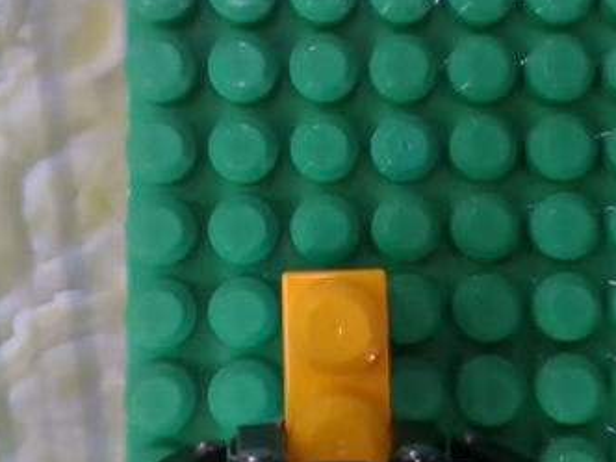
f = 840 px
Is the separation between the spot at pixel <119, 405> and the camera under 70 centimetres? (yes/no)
yes
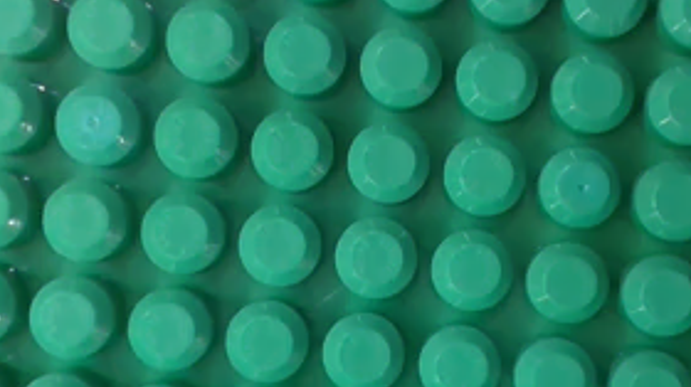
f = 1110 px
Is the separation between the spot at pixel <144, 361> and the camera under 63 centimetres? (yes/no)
yes
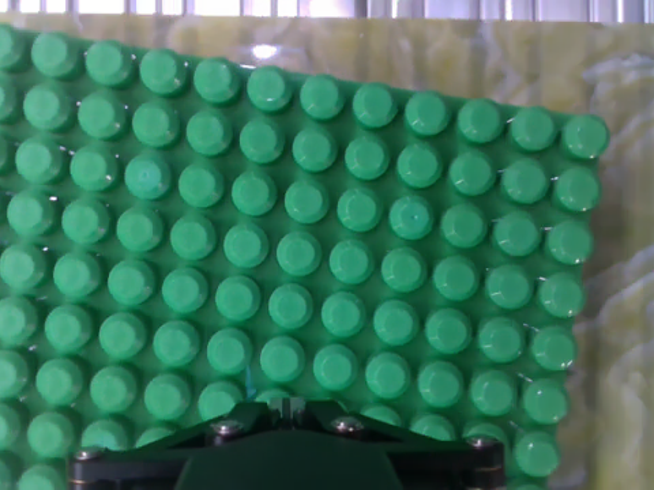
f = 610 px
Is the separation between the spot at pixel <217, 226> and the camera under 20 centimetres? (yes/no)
no
